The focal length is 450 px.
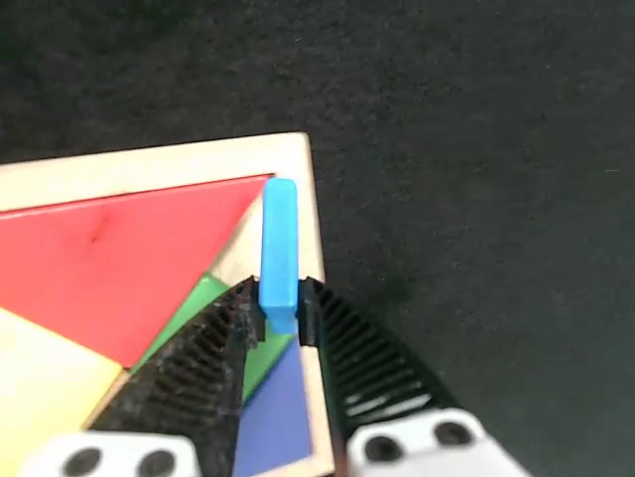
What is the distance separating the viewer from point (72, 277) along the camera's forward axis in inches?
4.87

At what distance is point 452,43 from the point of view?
0.541ft

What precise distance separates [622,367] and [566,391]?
4.5cm

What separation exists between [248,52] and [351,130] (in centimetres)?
4.3

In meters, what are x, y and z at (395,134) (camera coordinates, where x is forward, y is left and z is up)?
(0.163, -0.030, 0.035)

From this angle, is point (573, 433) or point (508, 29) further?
point (573, 433)

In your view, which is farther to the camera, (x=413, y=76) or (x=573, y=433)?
(x=573, y=433)

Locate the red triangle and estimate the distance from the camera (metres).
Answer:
(109, 253), 0.126 metres

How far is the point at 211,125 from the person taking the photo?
13.6 cm

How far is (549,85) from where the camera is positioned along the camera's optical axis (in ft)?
0.614

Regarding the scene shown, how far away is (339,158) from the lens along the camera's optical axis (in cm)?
15.6

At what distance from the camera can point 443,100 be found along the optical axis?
0.551 feet

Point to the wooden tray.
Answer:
(149, 159)

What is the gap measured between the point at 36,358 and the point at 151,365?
0.055 m

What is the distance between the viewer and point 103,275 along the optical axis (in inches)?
4.99

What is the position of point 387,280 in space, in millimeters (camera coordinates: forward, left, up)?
(174, -29, -19)

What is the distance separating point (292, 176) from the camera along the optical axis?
14.4 centimetres

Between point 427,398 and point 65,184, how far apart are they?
4.06 inches

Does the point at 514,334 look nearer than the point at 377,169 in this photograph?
No
